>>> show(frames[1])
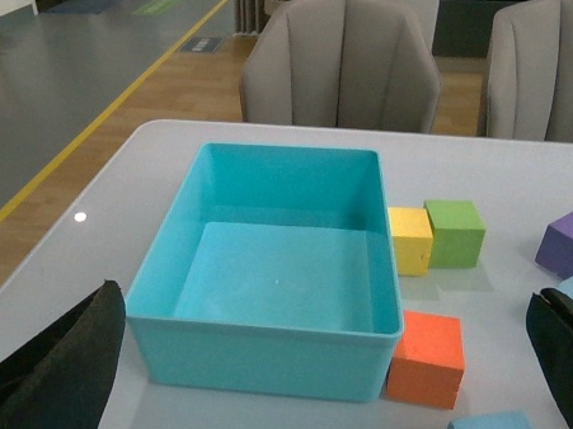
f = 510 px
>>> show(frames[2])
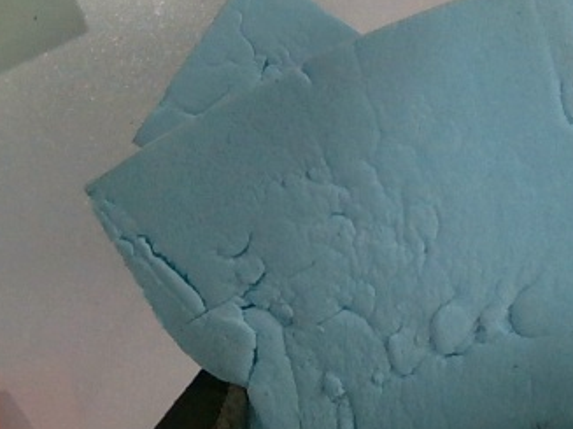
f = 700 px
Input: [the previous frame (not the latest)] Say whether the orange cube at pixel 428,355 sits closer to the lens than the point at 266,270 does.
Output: yes
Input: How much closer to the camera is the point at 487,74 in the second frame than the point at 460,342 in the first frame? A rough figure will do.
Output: 15 inches
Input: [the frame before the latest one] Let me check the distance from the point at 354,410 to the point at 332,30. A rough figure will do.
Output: 30 inches
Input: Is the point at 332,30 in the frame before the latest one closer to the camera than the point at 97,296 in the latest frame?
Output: no
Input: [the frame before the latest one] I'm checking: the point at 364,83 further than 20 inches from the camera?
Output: yes
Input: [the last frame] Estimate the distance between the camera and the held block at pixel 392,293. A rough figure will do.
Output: 3 inches
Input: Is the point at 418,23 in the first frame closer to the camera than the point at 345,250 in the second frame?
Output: no
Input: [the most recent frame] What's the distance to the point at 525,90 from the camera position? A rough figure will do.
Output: 3 inches
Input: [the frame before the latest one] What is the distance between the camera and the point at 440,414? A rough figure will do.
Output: 18 inches
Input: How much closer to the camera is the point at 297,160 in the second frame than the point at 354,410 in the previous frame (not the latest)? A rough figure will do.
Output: 15 inches
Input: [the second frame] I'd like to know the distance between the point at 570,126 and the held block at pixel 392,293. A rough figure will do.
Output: 1 inch
